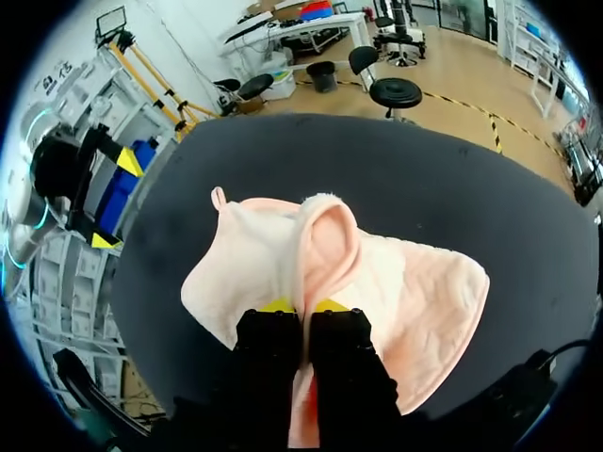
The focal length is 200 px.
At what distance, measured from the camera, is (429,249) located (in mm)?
172

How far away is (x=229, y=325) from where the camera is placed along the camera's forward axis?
0.167 meters

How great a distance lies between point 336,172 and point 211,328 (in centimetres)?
24.6

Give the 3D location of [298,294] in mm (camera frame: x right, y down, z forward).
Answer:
(-4, 38, 101)

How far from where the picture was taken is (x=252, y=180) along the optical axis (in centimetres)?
30.5

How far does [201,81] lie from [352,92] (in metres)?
1.638

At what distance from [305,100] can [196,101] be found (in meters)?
1.213

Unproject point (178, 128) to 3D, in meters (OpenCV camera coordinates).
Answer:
(-0.983, -0.729, 1.176)

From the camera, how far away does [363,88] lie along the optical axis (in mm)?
1454

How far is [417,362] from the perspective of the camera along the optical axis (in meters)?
0.127

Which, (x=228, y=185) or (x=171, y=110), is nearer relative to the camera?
(x=228, y=185)

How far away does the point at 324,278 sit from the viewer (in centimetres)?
11.5

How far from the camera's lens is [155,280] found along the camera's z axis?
0.992ft

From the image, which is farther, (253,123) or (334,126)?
(253,123)

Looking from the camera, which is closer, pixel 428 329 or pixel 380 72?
pixel 428 329

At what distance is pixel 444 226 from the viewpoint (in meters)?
0.183

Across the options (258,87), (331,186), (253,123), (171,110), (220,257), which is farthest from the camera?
(171,110)

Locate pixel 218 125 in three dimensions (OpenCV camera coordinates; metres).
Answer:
(-0.232, -0.257, 0.444)

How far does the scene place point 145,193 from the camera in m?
1.376

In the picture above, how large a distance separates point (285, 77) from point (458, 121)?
162.8 cm

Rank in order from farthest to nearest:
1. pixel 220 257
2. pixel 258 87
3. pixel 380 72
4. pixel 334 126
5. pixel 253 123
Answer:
pixel 380 72, pixel 258 87, pixel 253 123, pixel 334 126, pixel 220 257

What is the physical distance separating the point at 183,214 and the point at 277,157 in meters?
0.218

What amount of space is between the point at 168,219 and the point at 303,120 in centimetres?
34.7
